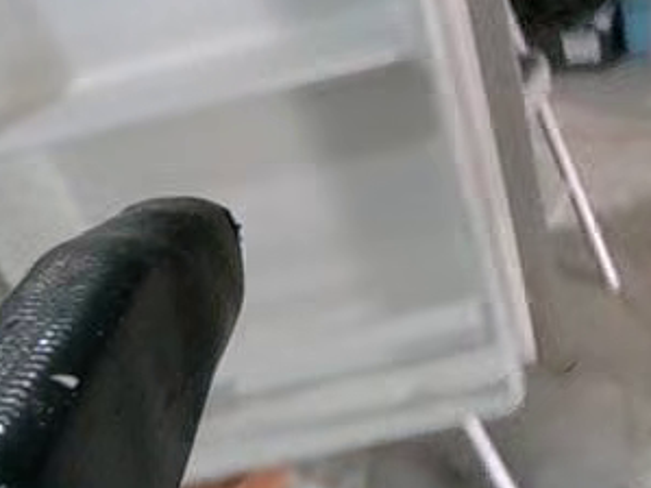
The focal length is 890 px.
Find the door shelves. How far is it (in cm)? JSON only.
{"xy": [227, 68], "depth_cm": 62.8}
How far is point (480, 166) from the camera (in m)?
0.63
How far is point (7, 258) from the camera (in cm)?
63.9
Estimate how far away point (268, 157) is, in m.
0.71
